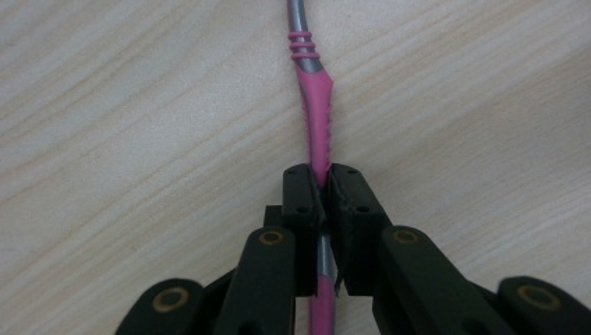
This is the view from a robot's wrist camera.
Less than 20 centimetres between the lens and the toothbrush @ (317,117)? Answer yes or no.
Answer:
yes
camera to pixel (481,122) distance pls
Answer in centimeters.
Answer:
Depth: 10.7 centimetres.
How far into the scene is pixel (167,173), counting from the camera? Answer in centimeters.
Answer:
About 11.0 centimetres from the camera.
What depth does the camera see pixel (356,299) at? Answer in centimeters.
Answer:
10.0 centimetres or so.
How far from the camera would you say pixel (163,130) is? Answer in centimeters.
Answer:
That's 10.9 centimetres.
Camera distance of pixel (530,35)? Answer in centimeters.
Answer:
10.4 centimetres, roughly.
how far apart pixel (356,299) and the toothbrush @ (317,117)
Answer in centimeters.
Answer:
Somewhere around 6.1 centimetres.
